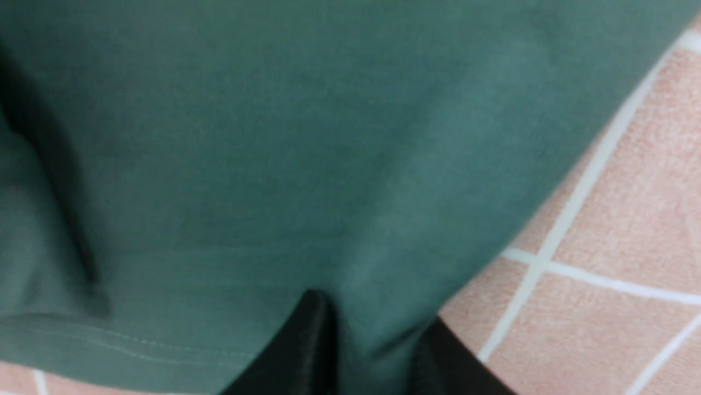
In three-dimensional space, how far apart are the spot at [457, 111] and the spot at [102, 225]?
[a] 34 mm
[b] 70 mm
[b]
How far does the spot at [326, 325] lie from the point of view of this shot?
[a] 63 mm
[b] 100 mm
[c] 250 mm
[d] 158 mm
[b]
Give me the range from the camera to the spot at [514, 83].
[a] 149 mm
[b] 76 mm
[b]
Can you tell how far the spot at [240, 285] is from the camera?
[a] 103 mm
[b] 274 mm
[c] 168 mm
[d] 63 mm
[a]
The spot at [443, 317] from the spot at [523, 134], distance?
[a] 30 mm
[b] 45 mm
[c] 20 mm
[d] 66 mm
[b]
What's the distance to the spot at [443, 317] from the camera position?
[a] 106 mm
[b] 170 mm
[c] 275 mm
[d] 444 mm
[a]
